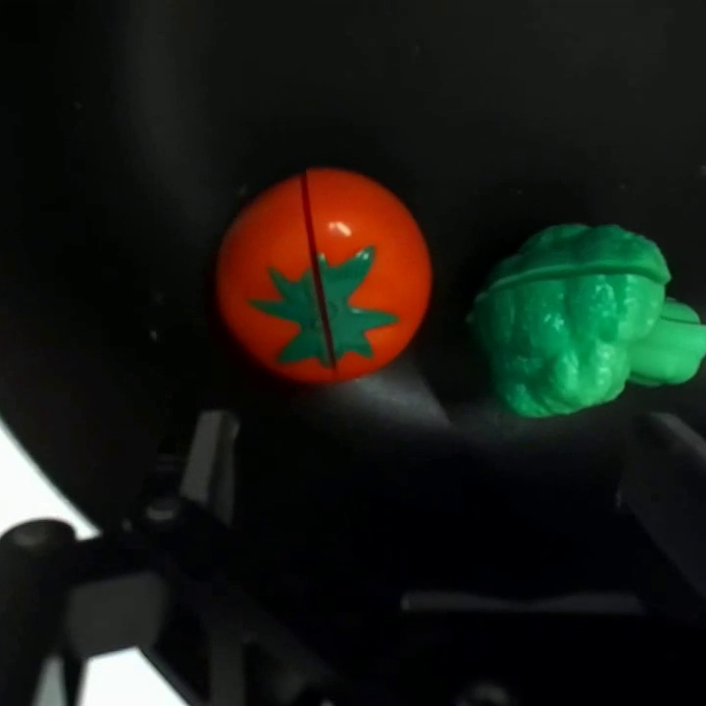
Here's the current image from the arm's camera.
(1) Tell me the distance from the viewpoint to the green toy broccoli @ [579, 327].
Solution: ~182 millimeters
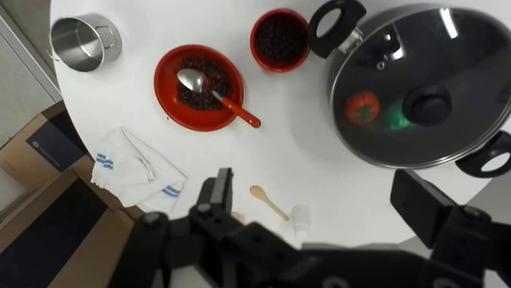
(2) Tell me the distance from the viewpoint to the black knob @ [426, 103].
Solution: ~387 millimeters
